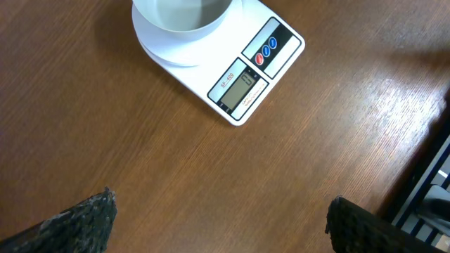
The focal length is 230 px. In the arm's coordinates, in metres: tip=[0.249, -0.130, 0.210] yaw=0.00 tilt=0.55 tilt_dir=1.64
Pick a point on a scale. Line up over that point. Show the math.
Scale: pixel (230, 65)
Going straight down, the gripper lands at: (231, 166)
Offset right in the picture ≈ -0.002 m
Offset up in the picture ≈ 0.135 m
Picture right, in the arm's axes = (cos(yaw), sin(yaw)) = (cos(0.00), sin(0.00)) = (1.000, 0.000)
Picture up, in the arm's axes = (-sin(yaw), cos(yaw)) = (0.000, 1.000)
Move = offset right · picture right + offset up · picture up = -0.002 · (1.000, 0.000) + 0.135 · (0.000, 1.000) = (-0.002, 0.135) m
New position = tip + move = (0.249, -0.130) + (-0.002, 0.135) = (0.247, 0.005) m
Length of the move = √((-0.002)² + 0.135²) = 0.135 m
Lined up already (within 0.02 m)? 0.135 ≥ 0.02, so no
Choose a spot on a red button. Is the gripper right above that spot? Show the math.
Red button: pixel (260, 59)
Going straight down, the gripper lands at: (231, 166)
Offset right in the picture ≈ 0.038 m
Offset up in the picture ≈ 0.145 m
Picture right, in the arm's axes = (cos(yaw), sin(yaw)) = (cos(0.00), sin(0.00)) = (1.000, 0.000)
Picture up, in the arm's axes = (-sin(yaw), cos(yaw)) = (0.000, 1.000)
Move = offset right · picture right + offset up · picture up = 0.038 · (1.000, 0.000) + 0.145 · (0.000, 1.000) = (0.038, 0.145) m
New position = tip + move = (0.249, -0.130) + (0.038, 0.145) = (0.287, 0.015) m
Length of the move = √(0.038² + 0.145²) = 0.150 m
Lined up (within 0.02 m)? 0.150 ≥ 0.02, so no
